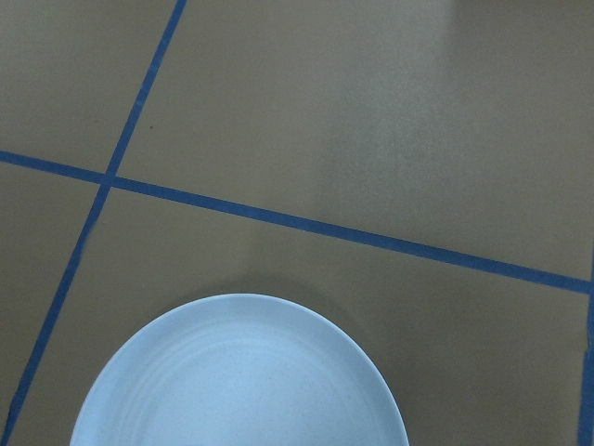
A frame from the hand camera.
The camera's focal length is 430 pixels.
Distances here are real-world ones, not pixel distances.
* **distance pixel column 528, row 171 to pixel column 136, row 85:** 35.5 cm
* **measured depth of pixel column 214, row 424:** 31.2 cm
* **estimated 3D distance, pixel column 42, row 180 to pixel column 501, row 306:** 40.1 cm
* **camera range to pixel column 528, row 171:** 34.8 cm
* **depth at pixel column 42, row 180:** 38.6 cm
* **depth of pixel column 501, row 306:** 32.1 cm
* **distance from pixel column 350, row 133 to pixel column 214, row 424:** 25.4 cm
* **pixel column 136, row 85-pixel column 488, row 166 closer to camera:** pixel column 488, row 166
